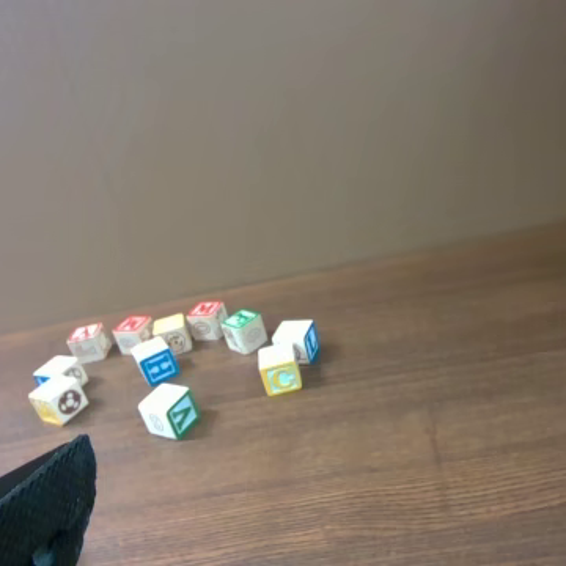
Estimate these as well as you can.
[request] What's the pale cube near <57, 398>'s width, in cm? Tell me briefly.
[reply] 4.1 centimetres, roughly.
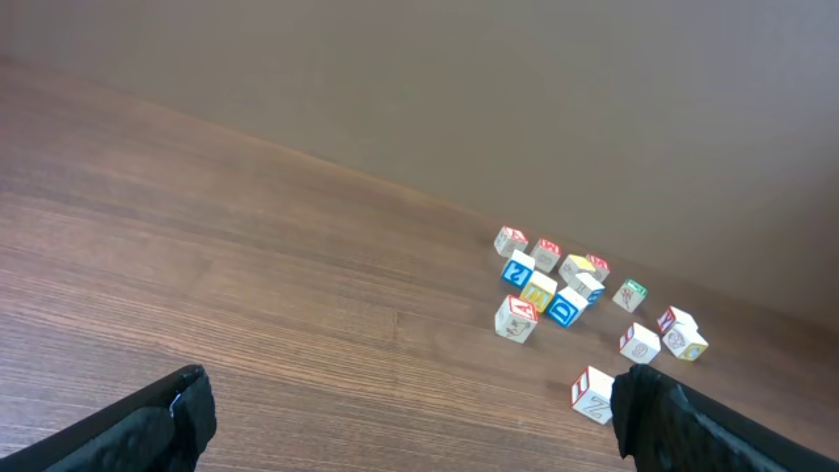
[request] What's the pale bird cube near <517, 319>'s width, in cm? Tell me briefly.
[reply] 4.0 centimetres, roughly.
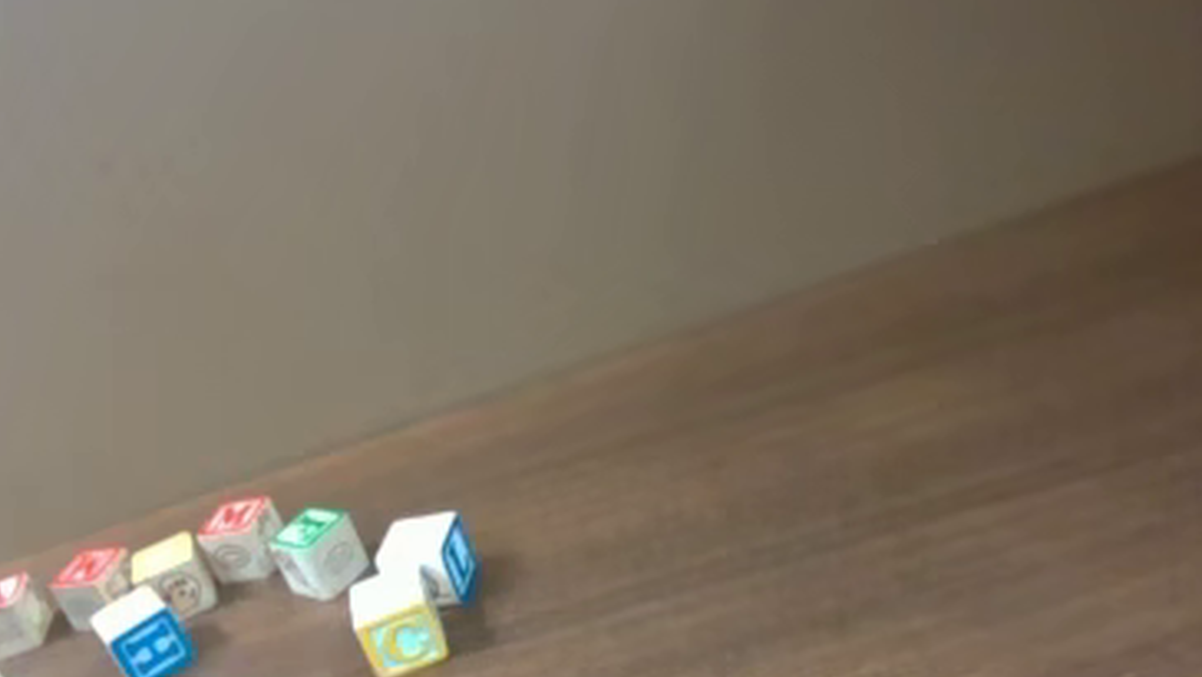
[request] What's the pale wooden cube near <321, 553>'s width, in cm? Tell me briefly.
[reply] 3.9 centimetres, roughly.
